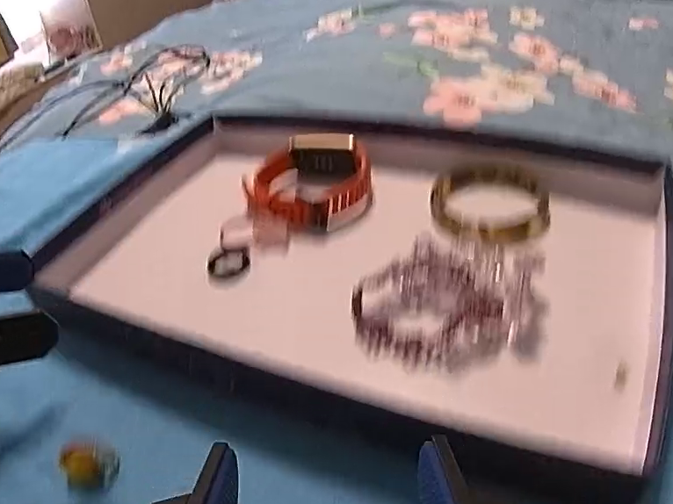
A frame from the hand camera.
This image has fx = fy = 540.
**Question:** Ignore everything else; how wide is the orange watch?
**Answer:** approximately 7 centimetres

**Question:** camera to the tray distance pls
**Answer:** approximately 17 centimetres

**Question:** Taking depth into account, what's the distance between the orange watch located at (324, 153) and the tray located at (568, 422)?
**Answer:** approximately 20 centimetres

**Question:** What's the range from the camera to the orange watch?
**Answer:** approximately 30 centimetres

